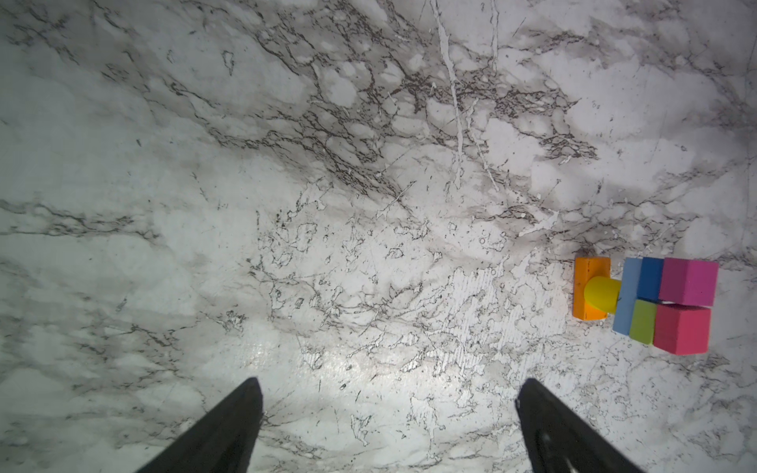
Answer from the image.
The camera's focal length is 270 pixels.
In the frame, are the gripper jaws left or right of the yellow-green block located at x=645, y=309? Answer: left
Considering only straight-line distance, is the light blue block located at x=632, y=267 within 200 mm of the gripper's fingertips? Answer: No
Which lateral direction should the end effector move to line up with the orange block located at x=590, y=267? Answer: right
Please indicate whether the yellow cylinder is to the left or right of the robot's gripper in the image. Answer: right
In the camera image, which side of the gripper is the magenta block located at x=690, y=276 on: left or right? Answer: right
